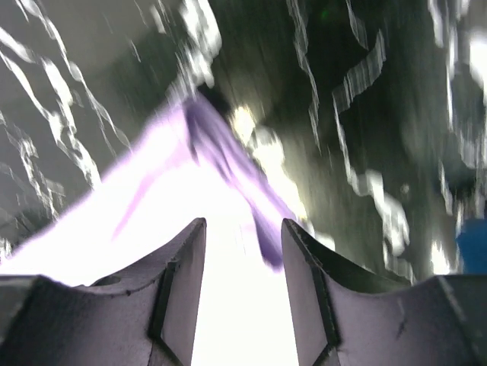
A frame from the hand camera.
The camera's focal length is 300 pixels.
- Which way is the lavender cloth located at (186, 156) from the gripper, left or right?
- Pretty sure it's left.
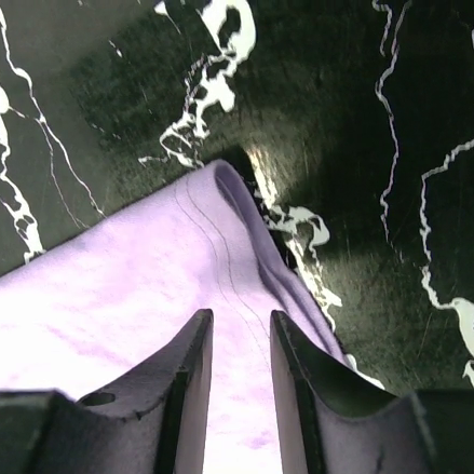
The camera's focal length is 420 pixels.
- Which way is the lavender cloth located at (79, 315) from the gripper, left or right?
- Pretty sure it's left.
